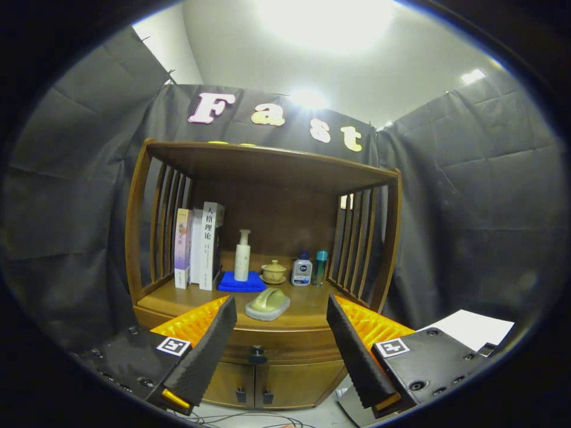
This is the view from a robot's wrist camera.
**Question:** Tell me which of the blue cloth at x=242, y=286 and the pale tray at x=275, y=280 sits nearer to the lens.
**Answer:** That's the blue cloth.

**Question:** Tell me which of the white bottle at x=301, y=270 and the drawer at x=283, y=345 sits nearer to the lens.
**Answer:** That's the drawer.

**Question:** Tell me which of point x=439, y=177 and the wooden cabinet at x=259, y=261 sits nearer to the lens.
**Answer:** That's the wooden cabinet at x=259, y=261.

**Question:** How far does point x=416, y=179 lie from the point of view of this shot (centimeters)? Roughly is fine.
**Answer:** Maybe 100 cm.

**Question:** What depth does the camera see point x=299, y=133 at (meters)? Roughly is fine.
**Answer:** Maybe 1.27 m.

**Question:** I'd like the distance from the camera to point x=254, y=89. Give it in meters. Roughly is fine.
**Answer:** Approximately 1.21 m.

